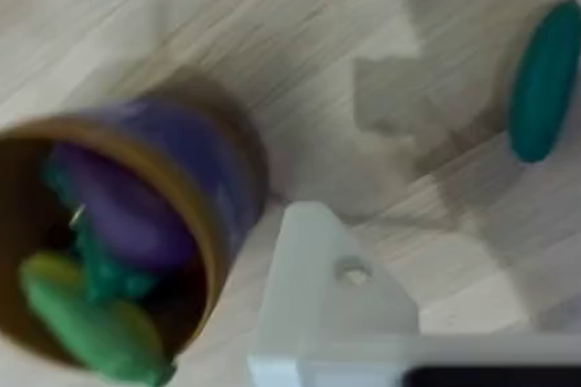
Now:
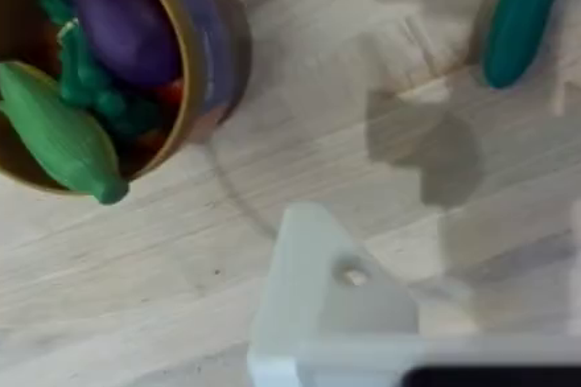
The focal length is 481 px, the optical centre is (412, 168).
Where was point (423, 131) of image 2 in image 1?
[460, 208]
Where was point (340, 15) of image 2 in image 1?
[351, 105]
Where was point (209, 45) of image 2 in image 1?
[226, 193]
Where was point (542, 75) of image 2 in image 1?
[580, 133]
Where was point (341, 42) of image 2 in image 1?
[358, 133]
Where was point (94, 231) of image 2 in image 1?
hidden
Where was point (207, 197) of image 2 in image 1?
[255, 300]
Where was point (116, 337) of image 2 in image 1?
out of view
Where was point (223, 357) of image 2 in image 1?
out of view
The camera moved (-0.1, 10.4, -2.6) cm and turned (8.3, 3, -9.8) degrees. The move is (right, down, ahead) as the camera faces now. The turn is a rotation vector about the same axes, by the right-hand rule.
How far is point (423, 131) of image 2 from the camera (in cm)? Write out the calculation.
Match in image 1: (460, 208)
Lens distortion: small
With the camera's turn undone = (460, 208) rotated by (-8.3, -3, 9.8) degrees = (422, 285)
Disparity in y = 285 − 131 = 154 px
Pixels from centre = 285 − 168 = 117 px
Depth = (focal length × move down − pixels from centre × move ahead) / disparity = (481 × 10.4 − 117 × (-2.6)) / 154 = (5002.4 − (-304.2)) / 154 = 5306.6 / 154 = 34.5 cm
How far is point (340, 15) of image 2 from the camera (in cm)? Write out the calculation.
Match in image 1: (351, 105)
Lens distortion: small
With the camera's turn undone = (351, 105) rotated by (-8.3, -3, 9.8) degrees = (332, 163)
Disparity in y = 163 − 15 = 148 px
Pixels from centre = 163 − 168 = -5 px
Depth = (focal length × move down − pixels from centre × move ahead) / disparity = (481 × 10.4 − (-5) × (-2.6)) / 148 = (5002.4 − 13) / 148 = 4989.4 / 148 = 33.7 cm
